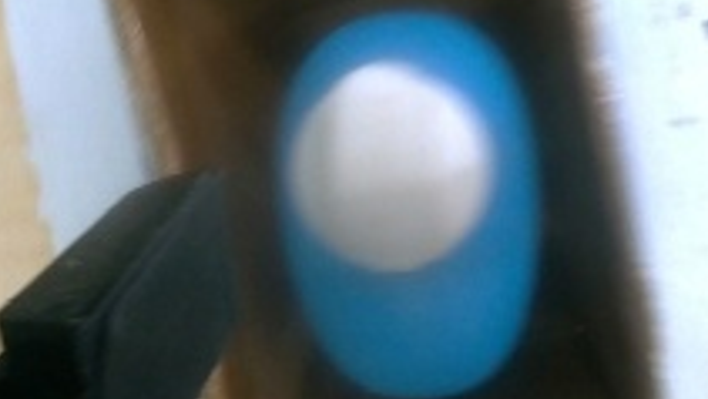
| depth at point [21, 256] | 14.4 inches |
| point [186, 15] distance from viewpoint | 7.3 inches |
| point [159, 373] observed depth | 3.2 inches |
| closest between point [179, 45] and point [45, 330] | point [45, 330] |
